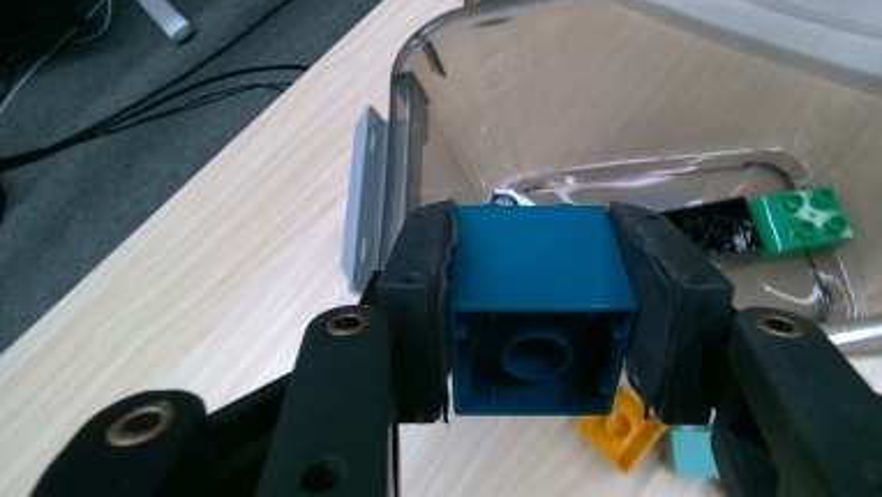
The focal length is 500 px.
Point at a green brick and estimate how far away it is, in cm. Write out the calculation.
Location: (804, 220)
Edge pixels: (757, 229), (843, 213)
Size in the image = sqrt((843 - 757)^2 + (229 - 213)^2) = 87 px
Real size: about 4.4 cm
Depth = focal length * real size / size in the image = 500 * 4.4 / 87 = 25.3 cm
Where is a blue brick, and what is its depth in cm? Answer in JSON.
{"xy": [532, 301], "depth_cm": 8.3}
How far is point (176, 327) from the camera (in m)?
0.338
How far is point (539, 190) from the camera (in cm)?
32.8
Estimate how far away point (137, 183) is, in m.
1.281
